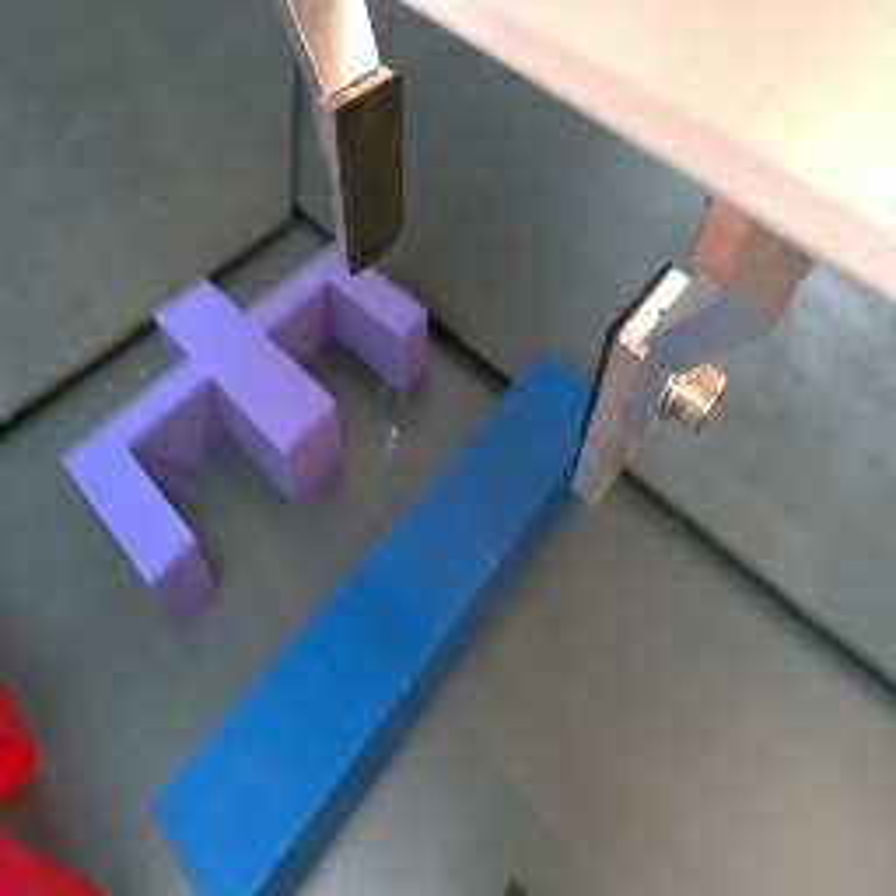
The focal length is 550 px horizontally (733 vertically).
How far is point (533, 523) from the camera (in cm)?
21.8
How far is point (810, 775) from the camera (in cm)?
20.0
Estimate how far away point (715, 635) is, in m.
0.226
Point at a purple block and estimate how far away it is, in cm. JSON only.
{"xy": [239, 376], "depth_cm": 24.9}
